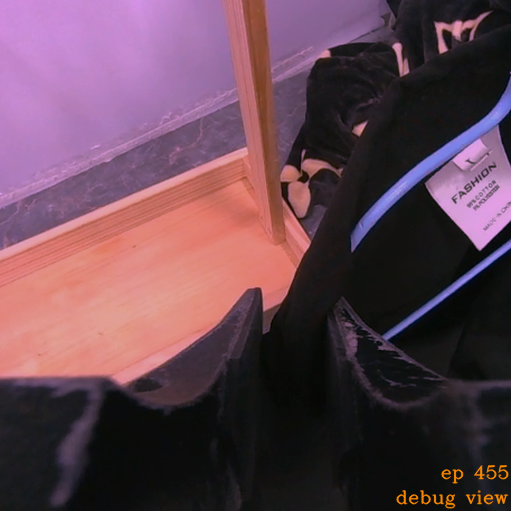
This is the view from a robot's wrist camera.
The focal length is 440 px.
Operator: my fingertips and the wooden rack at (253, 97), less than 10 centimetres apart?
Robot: No.
